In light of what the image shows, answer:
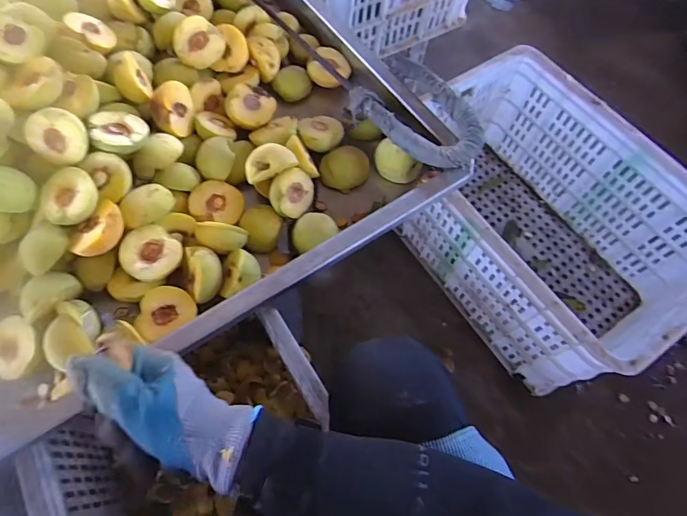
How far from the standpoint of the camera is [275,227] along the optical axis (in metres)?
0.515

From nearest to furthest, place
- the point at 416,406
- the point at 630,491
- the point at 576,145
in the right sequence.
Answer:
the point at 416,406, the point at 630,491, the point at 576,145

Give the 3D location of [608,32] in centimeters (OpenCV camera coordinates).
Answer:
(70.0, -60.3, 120.6)

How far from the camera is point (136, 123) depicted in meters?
0.485

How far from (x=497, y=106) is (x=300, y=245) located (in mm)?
737

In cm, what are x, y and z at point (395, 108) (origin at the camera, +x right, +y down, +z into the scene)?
(6.9, -20.4, 60.8)

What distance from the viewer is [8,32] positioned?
1.470 feet

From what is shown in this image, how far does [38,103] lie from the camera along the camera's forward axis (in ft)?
1.442

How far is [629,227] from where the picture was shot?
0.968m

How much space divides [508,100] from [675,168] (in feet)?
1.139

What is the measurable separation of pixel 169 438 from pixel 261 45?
485 mm

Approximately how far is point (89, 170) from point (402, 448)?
40.7cm

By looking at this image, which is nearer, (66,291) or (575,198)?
(66,291)

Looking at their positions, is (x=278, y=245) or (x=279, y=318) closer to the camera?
(x=278, y=245)

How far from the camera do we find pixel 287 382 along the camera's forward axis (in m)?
0.784

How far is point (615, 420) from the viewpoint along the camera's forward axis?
902 millimetres

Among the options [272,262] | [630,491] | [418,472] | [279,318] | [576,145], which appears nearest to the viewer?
[418,472]

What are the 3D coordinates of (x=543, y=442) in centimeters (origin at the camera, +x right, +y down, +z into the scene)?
(35.3, 32.5, 86.4)

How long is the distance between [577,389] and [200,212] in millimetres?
788

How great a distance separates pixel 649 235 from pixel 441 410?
30.44 inches

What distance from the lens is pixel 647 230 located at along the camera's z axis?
37.00 inches

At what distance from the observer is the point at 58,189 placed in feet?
1.455

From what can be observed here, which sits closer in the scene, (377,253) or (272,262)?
(272,262)
